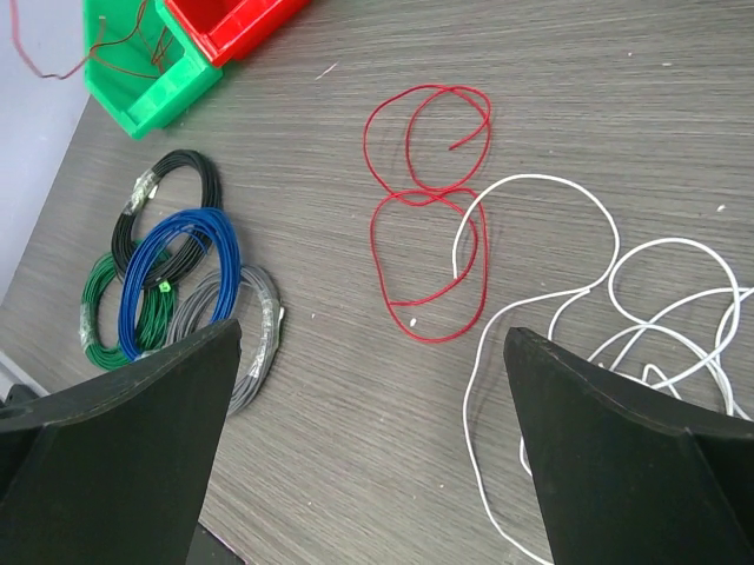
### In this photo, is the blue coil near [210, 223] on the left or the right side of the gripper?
left

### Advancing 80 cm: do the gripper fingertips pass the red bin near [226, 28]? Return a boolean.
True

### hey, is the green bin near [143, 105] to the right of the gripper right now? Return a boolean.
False

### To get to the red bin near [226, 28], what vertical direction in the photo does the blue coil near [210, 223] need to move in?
up

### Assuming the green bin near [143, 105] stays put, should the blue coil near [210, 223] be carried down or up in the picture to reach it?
up

